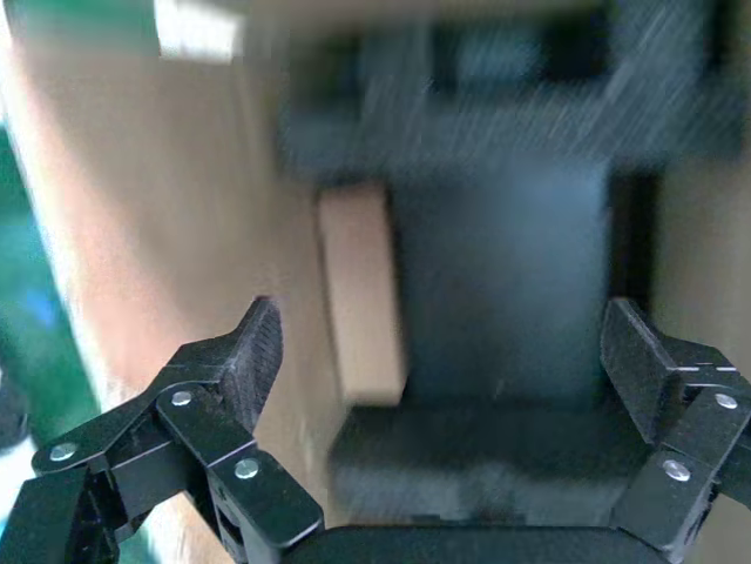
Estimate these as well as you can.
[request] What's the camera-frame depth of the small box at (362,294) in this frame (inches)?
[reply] 16.7 in
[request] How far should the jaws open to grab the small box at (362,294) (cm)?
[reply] 6.1 cm
